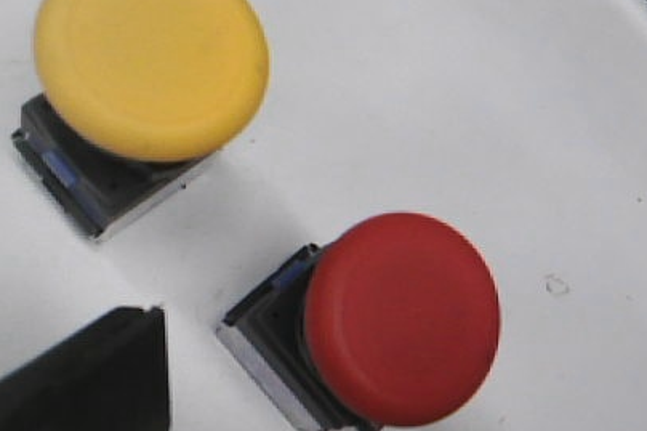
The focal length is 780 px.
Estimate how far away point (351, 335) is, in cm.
13.6
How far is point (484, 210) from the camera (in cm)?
24.4
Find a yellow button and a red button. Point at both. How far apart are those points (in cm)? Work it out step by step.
Yellow button: pixel (151, 47), depth ≈ 13.4 cm
Red button: pixel (399, 321), depth ≈ 14.1 cm
Offset across the image ≈ 6.3 cm
Depth offset = 14.1 - 13.4 = 0.7 cm
Straight-line distance = sqrt(offset across the image^2 + depth offset^2) = sqrt(6.3^2 + 0.7^2) = 6.3 cm
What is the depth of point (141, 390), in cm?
9.6
